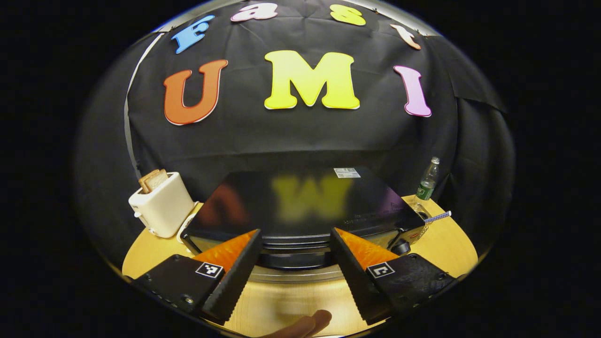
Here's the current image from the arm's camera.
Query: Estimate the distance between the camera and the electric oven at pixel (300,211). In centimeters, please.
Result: The estimated depth of the electric oven at pixel (300,211) from the camera is 18.0 centimetres.
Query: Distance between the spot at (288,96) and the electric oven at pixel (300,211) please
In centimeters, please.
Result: The distance separating the spot at (288,96) and the electric oven at pixel (300,211) is roughly 42.9 centimetres.
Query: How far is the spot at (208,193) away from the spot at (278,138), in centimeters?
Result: Taking depth into account, the spot at (208,193) and the spot at (278,138) are 38.0 centimetres apart.
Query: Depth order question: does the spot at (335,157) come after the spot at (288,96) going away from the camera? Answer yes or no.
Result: Yes.
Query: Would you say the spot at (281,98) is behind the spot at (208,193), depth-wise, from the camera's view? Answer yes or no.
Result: No.
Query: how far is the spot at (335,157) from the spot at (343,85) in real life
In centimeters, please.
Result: The real-world distance between the spot at (343,85) and the spot at (335,157) is approximately 30.1 centimetres.
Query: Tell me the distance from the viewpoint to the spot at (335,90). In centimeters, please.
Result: The spot at (335,90) appears at a camera distance of 43.5 centimetres.
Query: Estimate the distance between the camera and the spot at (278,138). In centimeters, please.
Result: The range from the camera to the spot at (278,138) is 48.6 centimetres.
